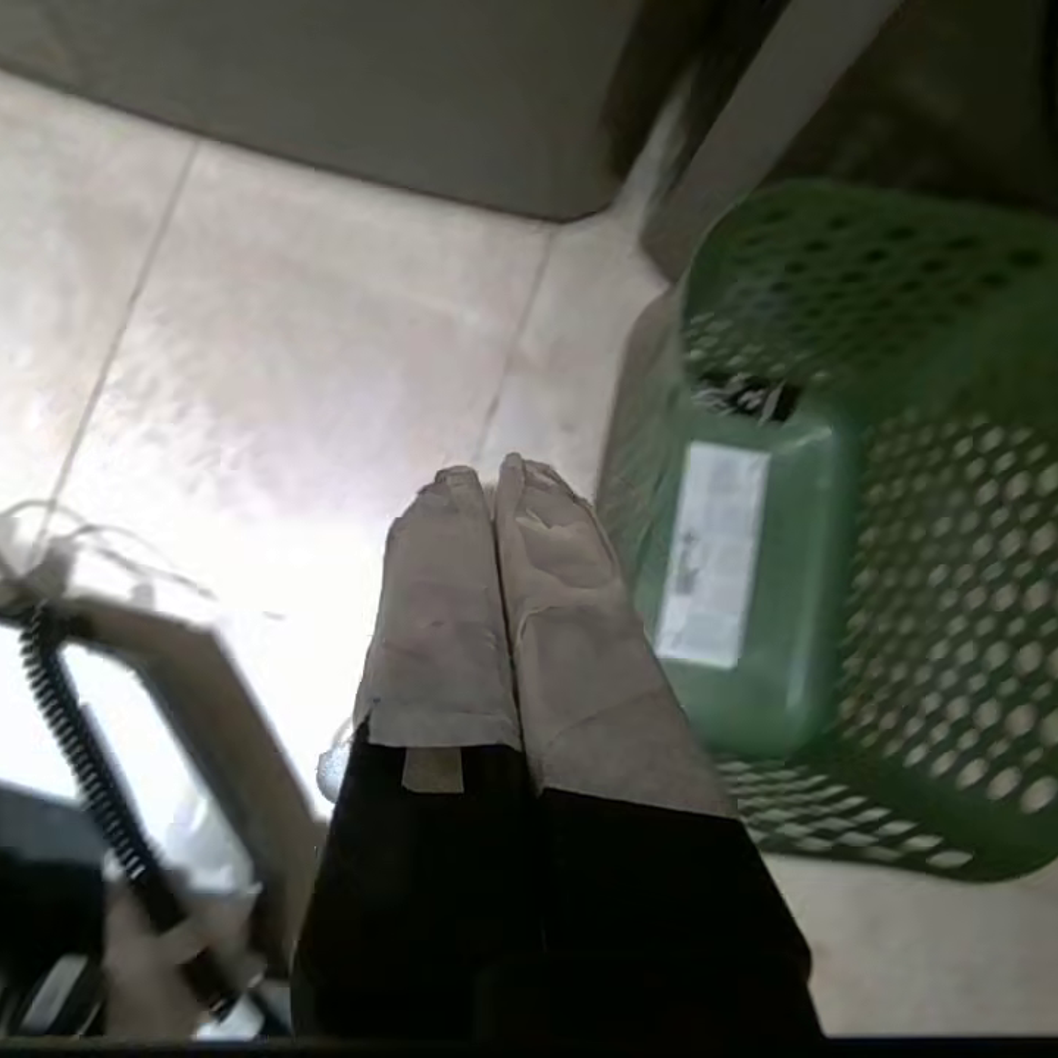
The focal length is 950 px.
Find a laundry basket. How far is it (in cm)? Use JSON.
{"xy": [907, 500], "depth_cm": 77.6}
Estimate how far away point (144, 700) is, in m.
0.595
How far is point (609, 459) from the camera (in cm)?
84.0
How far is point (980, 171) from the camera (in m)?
0.557
